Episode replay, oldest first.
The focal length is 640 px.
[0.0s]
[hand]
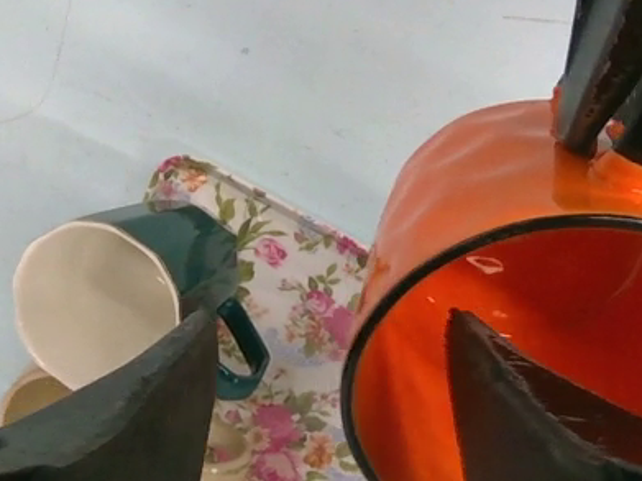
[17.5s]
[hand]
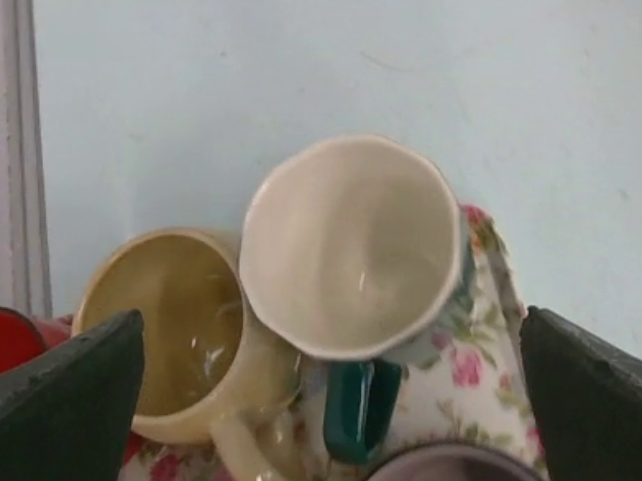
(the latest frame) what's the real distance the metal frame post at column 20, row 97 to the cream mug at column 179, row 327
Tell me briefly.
About 26.4 cm apart.
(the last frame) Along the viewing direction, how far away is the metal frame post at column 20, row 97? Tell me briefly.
Looks like 48.9 cm.
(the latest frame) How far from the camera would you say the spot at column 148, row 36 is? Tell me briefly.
Approximately 43.7 cm.
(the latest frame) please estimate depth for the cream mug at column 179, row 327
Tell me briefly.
The depth is 33.8 cm.
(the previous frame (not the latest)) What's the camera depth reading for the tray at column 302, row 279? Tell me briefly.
The tray at column 302, row 279 sits about 38.1 cm away.
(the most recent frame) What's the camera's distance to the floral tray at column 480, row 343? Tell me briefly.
31.2 cm.
